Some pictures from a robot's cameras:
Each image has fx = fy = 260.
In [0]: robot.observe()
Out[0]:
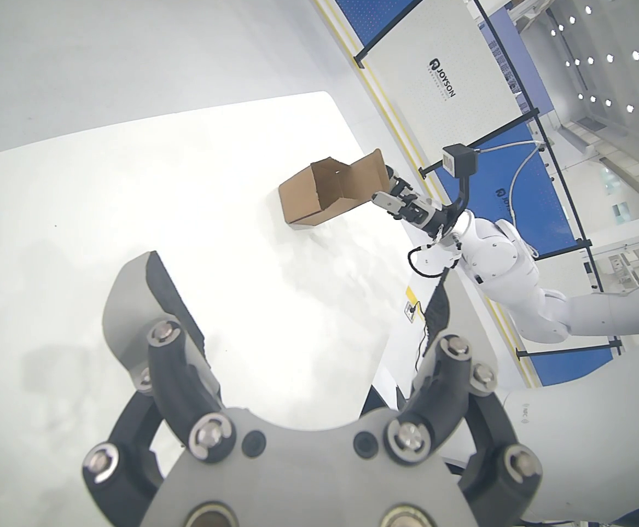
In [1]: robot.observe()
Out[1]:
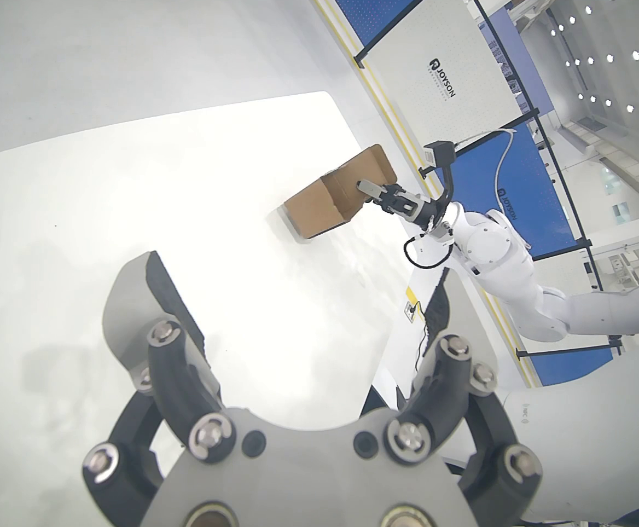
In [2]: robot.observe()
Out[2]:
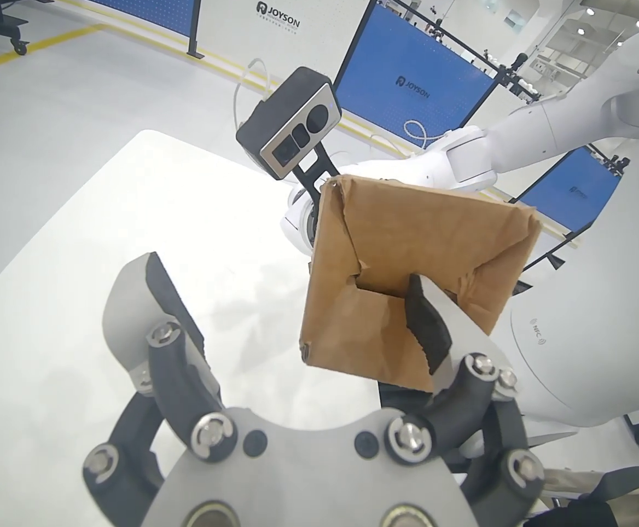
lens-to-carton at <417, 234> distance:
0.12 m
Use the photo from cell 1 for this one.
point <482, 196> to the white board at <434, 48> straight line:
1.59 m
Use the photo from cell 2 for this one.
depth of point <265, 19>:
2.25 m
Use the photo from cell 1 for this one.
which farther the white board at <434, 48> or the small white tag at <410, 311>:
the white board
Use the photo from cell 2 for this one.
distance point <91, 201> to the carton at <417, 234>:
0.55 m
